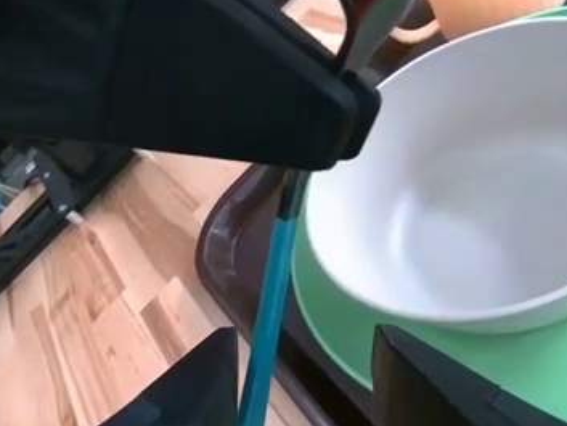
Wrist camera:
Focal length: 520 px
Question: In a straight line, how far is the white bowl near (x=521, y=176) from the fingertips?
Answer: 235 mm.

